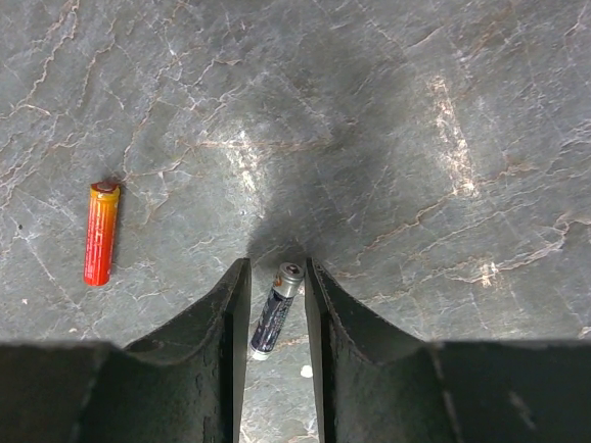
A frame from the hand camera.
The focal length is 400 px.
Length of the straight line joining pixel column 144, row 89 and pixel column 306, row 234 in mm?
roughly 77 millimeters
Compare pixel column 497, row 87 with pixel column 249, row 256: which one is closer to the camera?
pixel column 497, row 87
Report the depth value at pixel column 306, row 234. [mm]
roughly 148 millimeters
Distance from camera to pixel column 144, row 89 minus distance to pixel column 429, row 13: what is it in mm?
roughly 21 millimeters
